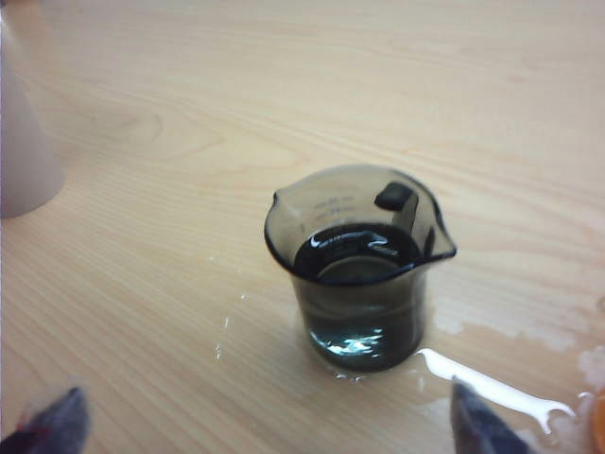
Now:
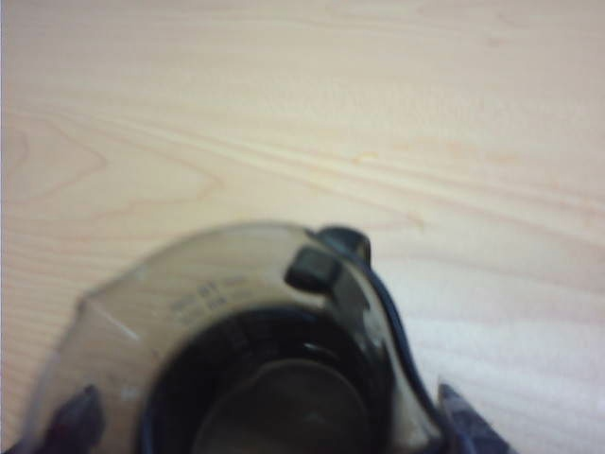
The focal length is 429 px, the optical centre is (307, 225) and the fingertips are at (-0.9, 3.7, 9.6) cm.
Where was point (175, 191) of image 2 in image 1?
[275, 162]
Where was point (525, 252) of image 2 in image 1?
[512, 214]
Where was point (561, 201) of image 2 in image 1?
[542, 187]
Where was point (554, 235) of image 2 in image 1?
[533, 206]
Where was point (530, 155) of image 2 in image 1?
[527, 158]
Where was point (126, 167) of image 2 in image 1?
[238, 144]
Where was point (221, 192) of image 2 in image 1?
[307, 165]
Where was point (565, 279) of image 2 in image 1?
[535, 230]
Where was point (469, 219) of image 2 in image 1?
[478, 194]
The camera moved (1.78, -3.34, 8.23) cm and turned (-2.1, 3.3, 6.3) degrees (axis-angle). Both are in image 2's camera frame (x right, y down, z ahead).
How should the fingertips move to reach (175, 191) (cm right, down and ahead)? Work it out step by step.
In image 1: (275, 162)
Lens distortion: small
Corrected for the turn = (275, 162) rotated by (2.1, -3.3, -6.3) degrees = (242, 151)
Parallax in x = 242 − 175 = 67 px
Pixels from centre = 242 − 307 = -65 px
Depth = (focal length × move right − pixels from centre × move ahead) / parallax = (429 × 1.78 − (-65) × 8.23) / 67 = (763.62 − (-534.95)) / 67 = 1298.57 / 67 = 19.4 cm
Right of the camera = (x − centre x) × depth / focal length = (175 − 307) × 19.4 / 429 = -6.0 cm
Down from the camera = (y − centre y) × depth / focal length = (191 − 225) × 19.4 / 429 = -1.5 cm
Offset = (right, down, depth) − fingertips = (-6.0, -1.5, 19.4) − (-0.9, 3.7, 9.6) = (-5.1, -5.2, 9.8) cm
Between the fingers? no
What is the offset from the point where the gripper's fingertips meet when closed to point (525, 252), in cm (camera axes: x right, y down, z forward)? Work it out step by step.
In image 1: (512, 214)
Lens distortion: small
Corrected for the turn = (512, 214) rotated by (2.1, -3.3, -6.3) degrees = (480, 178)
Parallax in y = 178 − 252 = -74 px
Pixels from centre = 178 − 225 = -47 px
Depth = (focal length × move down − pixels from centre × move ahead) / parallax = (429 × (-3.34) − (-47) × 8.23) / (-74) = (-1432.86 − (-386.81)) / (-74) = -1046.05 / (-74) = 14.1 cm
Right of the camera = (x − centre x) × depth / focal length = (525 − 307) × 14.1 / 429 = 7.2 cm
Down from the camera = (y − centre y) × depth / focal length = (252 − 225) × 14.1 / 429 = 0.9 cm
Offset = (right, down, depth) − fingertips = (7.2, 0.9, 14.1) − (-0.9, 3.7, 9.6) = (8.1, -2.8, 4.5) cm
Between the fingers? no
